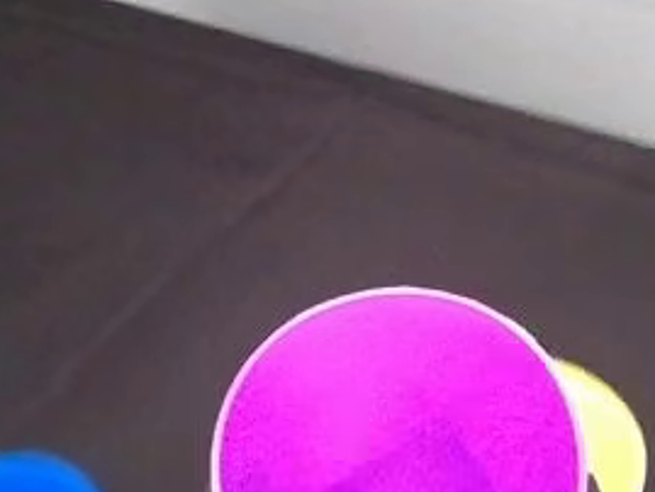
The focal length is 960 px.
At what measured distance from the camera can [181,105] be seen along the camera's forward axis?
56.7 centimetres

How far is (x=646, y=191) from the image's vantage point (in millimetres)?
475

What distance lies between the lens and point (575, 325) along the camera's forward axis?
407mm

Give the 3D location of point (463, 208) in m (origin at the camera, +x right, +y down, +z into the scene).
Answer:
(0.067, -0.019, 0.474)

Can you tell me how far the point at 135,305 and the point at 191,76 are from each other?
0.21m

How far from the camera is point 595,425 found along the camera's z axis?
26.8cm

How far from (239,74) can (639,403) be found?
0.33 metres

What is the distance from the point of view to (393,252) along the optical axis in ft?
1.48

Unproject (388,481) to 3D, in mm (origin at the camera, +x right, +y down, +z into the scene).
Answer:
(12, 47, 194)

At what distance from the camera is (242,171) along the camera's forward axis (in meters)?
0.51

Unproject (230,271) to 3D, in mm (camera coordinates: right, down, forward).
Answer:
(-45, 12, 448)

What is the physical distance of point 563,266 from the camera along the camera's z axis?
0.44 metres

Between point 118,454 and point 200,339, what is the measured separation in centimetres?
6.4

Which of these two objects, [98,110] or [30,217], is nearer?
[30,217]

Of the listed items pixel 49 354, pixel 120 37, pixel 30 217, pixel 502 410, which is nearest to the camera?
pixel 502 410

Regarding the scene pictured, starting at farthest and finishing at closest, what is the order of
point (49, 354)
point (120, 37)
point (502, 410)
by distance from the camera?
point (120, 37) → point (49, 354) → point (502, 410)

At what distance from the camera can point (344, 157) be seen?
515mm

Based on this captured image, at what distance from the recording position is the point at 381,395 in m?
0.18

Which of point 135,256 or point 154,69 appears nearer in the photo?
point 135,256

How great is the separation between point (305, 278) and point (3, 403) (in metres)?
0.14

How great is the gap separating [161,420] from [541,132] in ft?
0.86

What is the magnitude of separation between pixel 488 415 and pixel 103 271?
0.31 meters
